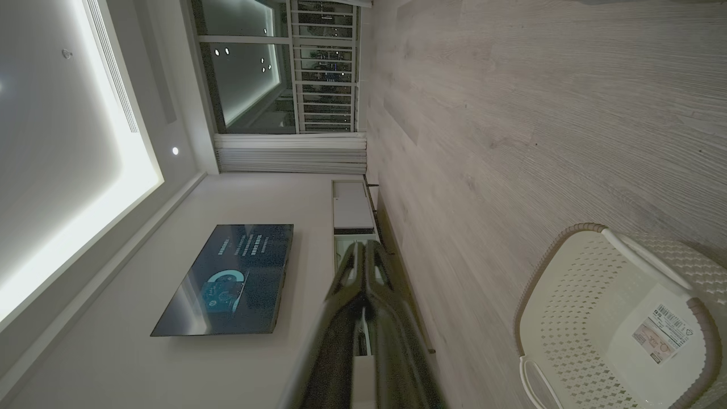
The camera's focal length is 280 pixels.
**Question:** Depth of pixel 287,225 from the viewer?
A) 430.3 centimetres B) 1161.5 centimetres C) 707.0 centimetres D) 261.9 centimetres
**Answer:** D

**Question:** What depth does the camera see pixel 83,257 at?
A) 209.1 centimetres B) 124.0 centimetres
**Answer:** A

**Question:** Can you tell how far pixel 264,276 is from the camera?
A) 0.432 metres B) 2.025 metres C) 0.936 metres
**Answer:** B

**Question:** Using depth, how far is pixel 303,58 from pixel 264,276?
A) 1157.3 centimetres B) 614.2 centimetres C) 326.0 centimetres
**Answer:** C

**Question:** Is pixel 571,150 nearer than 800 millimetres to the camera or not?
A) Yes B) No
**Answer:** A

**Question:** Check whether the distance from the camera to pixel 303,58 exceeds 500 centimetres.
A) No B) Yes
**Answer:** A

